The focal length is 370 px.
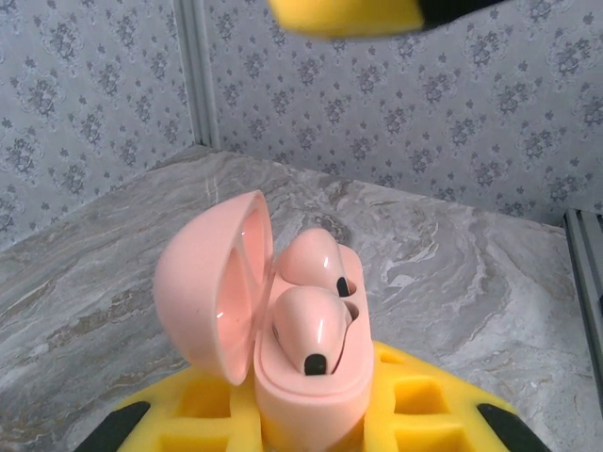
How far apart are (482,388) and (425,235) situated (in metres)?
0.241

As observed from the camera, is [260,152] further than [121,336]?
Yes

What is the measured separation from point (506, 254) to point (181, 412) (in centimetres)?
53.8

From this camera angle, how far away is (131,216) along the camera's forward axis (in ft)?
1.870

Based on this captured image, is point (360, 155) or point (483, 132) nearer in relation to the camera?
point (483, 132)

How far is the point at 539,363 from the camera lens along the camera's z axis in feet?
1.208

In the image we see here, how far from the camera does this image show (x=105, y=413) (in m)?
0.318

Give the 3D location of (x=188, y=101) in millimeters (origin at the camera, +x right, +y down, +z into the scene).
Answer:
(-251, -269, 789)

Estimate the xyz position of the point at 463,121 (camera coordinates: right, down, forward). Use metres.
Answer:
(0.263, -0.177, 0.615)

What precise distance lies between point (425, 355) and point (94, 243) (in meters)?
0.452

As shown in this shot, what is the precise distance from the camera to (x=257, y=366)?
0.197ft

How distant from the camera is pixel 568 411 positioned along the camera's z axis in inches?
12.96

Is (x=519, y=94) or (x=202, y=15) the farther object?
(x=202, y=15)

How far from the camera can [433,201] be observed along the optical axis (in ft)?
2.040

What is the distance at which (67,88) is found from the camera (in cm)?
54.8

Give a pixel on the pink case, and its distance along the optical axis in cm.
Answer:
[302, 376], 5.7 cm

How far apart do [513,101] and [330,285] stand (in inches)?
24.52

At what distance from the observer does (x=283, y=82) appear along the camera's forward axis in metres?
0.715
